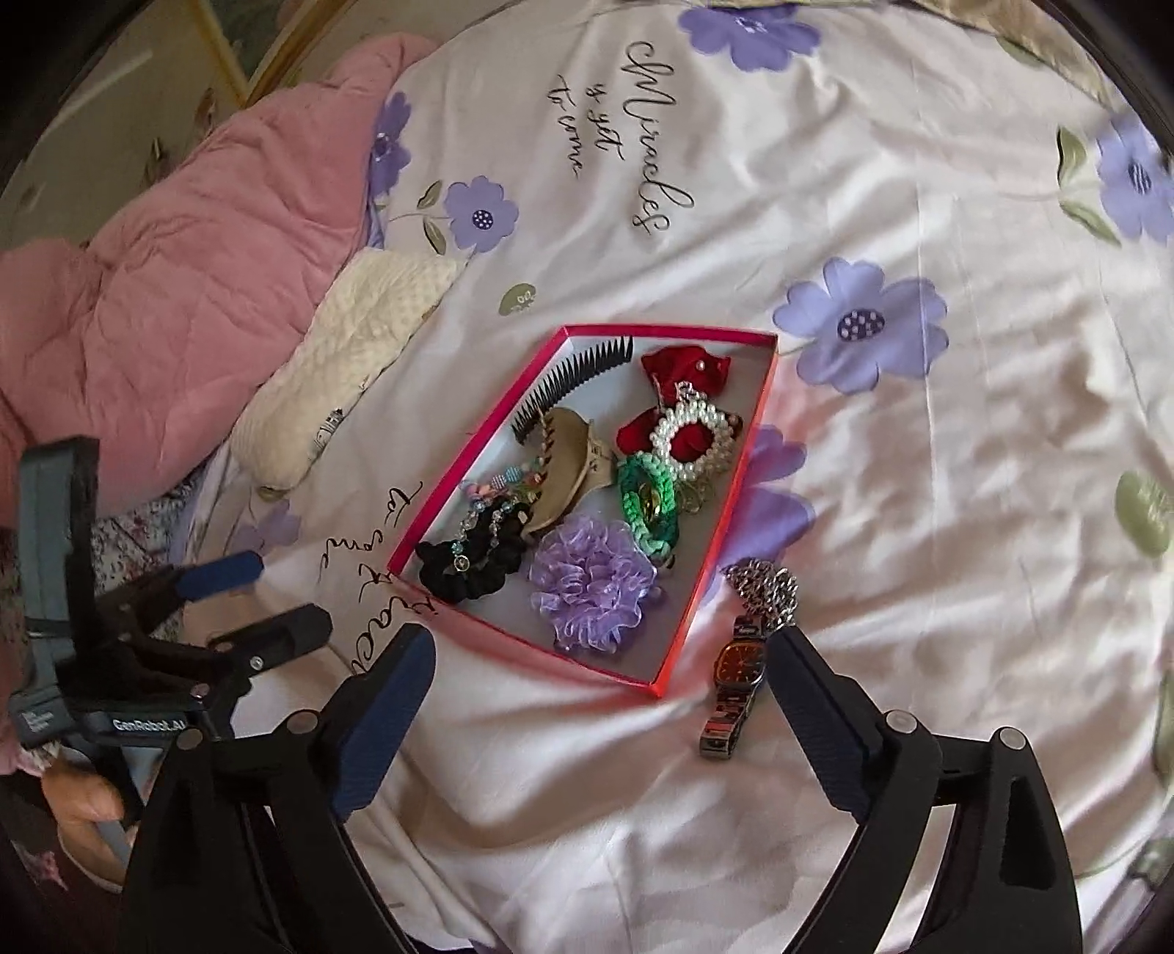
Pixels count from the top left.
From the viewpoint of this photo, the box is 0.375 metres away.
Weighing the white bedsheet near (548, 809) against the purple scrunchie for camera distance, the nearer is the white bedsheet.
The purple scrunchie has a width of 0.066 metres.
